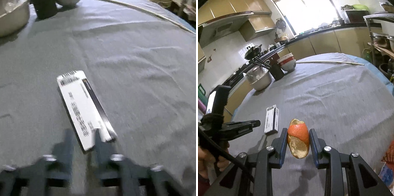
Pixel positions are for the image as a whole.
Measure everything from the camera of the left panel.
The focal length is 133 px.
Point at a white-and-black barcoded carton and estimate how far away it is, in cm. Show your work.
Pixel: (82, 108)
Edge pixels: (68, 115), (99, 102)
Size in pixels = √((99 - 68)² + (115 - 102)²) = 34 px
Actual size ≈ 5.1 cm
Distance = focal length × actual size / size in pixels = 133 × 5.1 / 34 = 19.9 cm
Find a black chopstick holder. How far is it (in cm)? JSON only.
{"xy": [45, 4], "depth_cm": 34.1}
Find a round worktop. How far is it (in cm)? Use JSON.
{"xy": [146, 80], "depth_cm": 22.6}
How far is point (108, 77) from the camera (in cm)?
24.1
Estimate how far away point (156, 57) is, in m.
0.254
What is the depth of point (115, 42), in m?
0.291
